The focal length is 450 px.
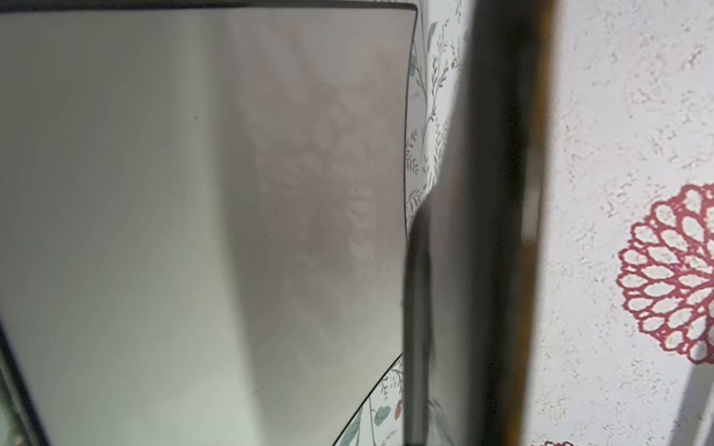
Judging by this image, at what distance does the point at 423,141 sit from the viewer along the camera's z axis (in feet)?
1.146

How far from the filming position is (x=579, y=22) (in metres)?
0.395

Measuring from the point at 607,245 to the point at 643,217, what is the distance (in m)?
0.048

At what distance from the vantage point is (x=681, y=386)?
46.9cm

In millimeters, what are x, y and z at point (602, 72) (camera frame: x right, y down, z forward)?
(238, -138, 399)

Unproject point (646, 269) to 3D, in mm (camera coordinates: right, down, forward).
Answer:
(318, 48, 445)

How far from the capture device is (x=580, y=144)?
1.425ft

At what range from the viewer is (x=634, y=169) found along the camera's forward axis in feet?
1.361

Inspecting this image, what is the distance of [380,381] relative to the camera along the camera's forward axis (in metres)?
0.340

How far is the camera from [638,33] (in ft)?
1.223

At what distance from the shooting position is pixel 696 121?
14.64 inches

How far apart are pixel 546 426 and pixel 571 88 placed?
17.12 inches

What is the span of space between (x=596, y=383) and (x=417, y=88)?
0.436 m

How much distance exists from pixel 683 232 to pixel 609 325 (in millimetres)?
137

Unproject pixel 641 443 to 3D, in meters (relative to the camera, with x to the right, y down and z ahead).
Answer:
(0.367, 0.268, 0.523)

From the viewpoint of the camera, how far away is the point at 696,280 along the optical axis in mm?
421
